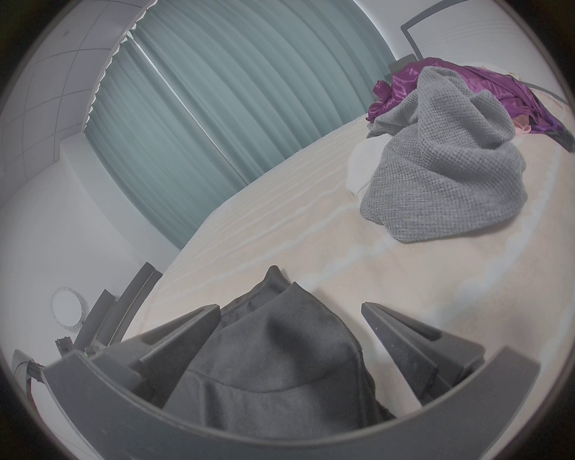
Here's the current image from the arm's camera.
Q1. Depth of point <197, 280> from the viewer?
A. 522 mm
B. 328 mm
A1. B. 328 mm

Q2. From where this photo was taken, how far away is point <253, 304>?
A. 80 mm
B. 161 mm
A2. B. 161 mm

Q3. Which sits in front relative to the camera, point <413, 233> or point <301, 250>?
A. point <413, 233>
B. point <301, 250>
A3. A. point <413, 233>

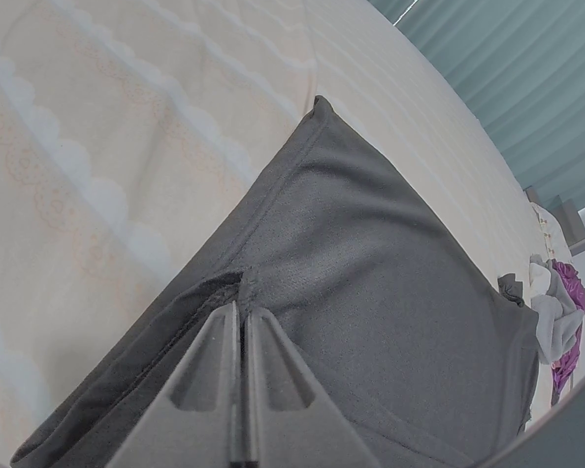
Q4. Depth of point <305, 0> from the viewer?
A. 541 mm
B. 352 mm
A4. B. 352 mm

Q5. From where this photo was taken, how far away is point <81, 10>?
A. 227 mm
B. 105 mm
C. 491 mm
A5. B. 105 mm

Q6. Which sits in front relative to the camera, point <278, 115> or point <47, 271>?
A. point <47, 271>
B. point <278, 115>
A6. A. point <47, 271>

